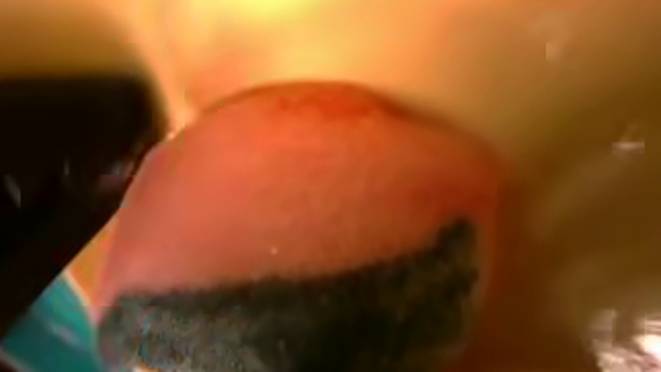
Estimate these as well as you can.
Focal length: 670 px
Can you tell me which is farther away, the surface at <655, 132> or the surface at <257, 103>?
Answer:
the surface at <257, 103>
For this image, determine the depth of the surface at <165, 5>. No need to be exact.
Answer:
8 cm
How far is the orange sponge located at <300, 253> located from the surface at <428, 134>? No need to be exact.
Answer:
2 cm
